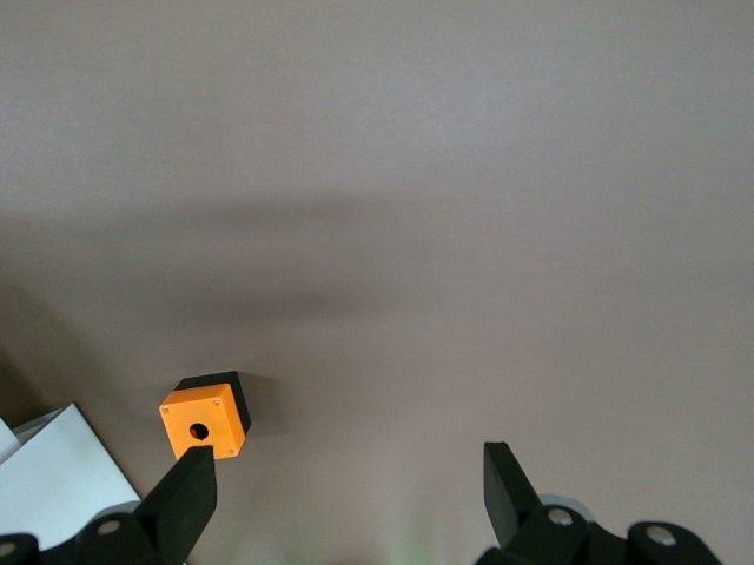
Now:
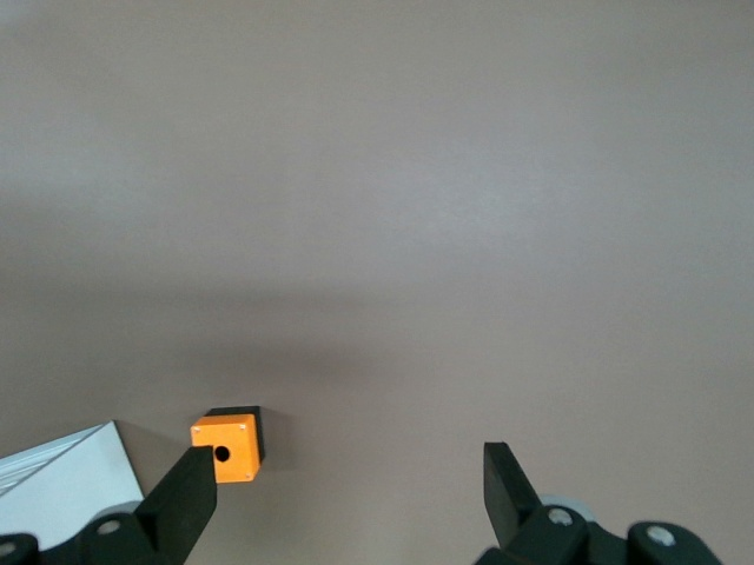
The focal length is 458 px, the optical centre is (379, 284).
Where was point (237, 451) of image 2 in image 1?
[215, 426]
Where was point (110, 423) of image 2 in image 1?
[70, 405]
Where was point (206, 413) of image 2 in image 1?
[176, 386]
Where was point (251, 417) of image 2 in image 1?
[227, 387]
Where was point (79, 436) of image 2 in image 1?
[37, 423]
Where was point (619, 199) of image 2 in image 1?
[648, 87]
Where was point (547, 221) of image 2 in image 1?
[558, 124]
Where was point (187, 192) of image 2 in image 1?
[104, 124]
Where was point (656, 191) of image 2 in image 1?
[696, 71]
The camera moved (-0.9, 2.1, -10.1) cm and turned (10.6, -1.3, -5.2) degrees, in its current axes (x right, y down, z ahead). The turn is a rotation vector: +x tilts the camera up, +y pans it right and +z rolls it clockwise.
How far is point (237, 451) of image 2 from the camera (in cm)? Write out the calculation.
In image 1: (215, 426)
Lens distortion: small
Corrected for the turn = (215, 426) rotated by (-10.6, 1.3, 5.2) degrees = (198, 507)
Parallax in y = 507 - 451 = 56 px
Pixels from centre = 507 - 284 = 223 px
Depth = (focal length × move down - pixels from centre × move ahead) / parallax = (458 × 2.1 - 223 × (-10.1)) / 56 = (961.8 - (-2252.3)) / 56 = 3214.1 / 56 = 57.4 cm
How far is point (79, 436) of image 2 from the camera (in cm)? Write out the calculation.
In image 1: (37, 423)
Lens distortion: small
Corrected for the turn = (37, 423) rotated by (-10.6, 1.3, 5.2) degrees = (14, 485)
Parallax in x = 14 - 79 = -65 px
Pixels from centre = 14 - 379 = -365 px
Depth = (focal length × move right - pixels from centre × move ahead) / parallax = (458 × (-0.9) - (-365) × (-10.1)) / (-65) = (-412.2 - 3686.5) / (-65) = -4098.7 / (-65) = 63.1 cm
